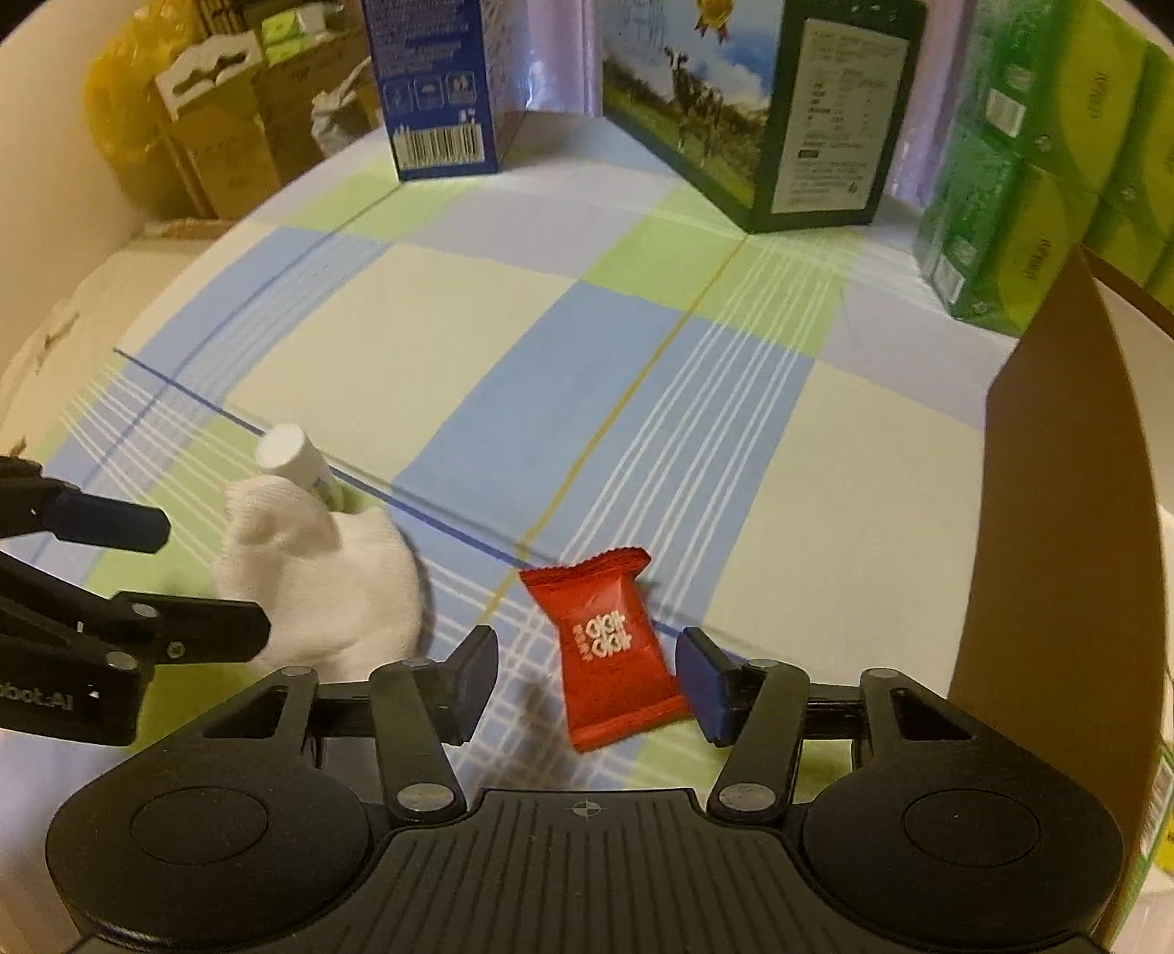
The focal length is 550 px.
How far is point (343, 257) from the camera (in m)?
0.344
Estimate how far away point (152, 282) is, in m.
0.880
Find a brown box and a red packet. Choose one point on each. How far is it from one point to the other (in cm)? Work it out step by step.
Brown box: at (1021, 671), depth ≈ 13.4 cm
Red packet: at (621, 690), depth ≈ 17.7 cm
Gap in the image plane ≈ 13.3 cm
Depth gap = 17.7 - 13.4 = 4.3 cm
Total distance = sqrt(gap in the image plane^2 + depth gap^2) = sqrt(13.3^2 + 4.3^2) = 14.0 cm
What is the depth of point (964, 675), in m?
0.176
